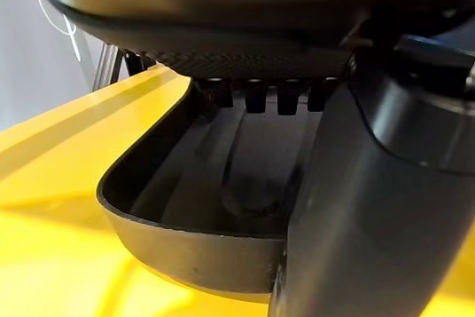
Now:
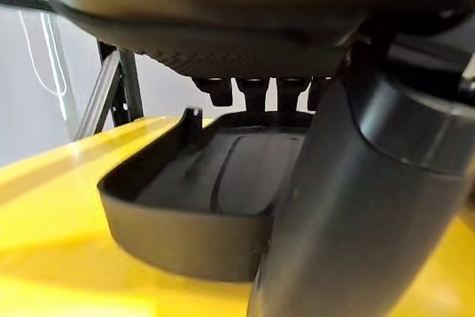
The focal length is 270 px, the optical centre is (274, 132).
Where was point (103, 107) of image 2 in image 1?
[116, 56]
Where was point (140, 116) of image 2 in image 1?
[153, 65]
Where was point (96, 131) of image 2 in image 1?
[112, 80]
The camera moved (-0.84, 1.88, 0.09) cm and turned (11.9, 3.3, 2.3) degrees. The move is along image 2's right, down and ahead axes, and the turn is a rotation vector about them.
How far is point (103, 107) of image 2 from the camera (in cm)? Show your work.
In image 1: (116, 56)
Lens distortion: small
With the camera's turn undone = (116, 56) rotated by (-11.9, -3.3, -2.3) degrees = (98, 119)
Disparity in y = 119 - 107 = 12 px
Pixels from centre = 119 - 132 = -13 px
Depth = (focal length * move down - pixels from centre * move ahead) / disparity = (270 * 1.88 - (-13) * 0.09) / 12 = (507.6 - (-1.17)) / 12 = 508.77 / 12 = 42.4 cm
